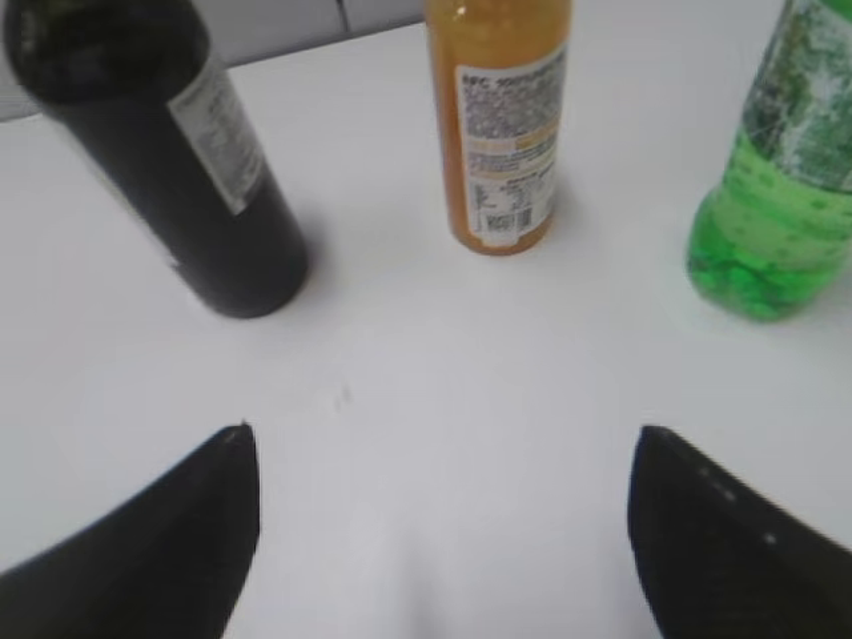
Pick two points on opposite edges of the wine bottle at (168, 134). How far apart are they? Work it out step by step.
Actual span: about 5.1 cm
Edges: (108, 185), (231, 81)
Apparent span = sqrt((231 - 108)^2 + (185 - 81)^2) = 161 px
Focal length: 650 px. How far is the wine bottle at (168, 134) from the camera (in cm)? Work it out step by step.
Depth = focal length * actual span / apparent span = 650 * 5.1 / 161 = 20.6 cm
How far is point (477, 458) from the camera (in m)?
0.272
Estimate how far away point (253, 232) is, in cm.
25.8
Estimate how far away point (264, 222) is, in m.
0.262
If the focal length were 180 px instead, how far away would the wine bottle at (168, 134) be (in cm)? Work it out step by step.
Depth = focal length * actual span / apparent span = 180 * 5.1 / 161 = 5.7 cm
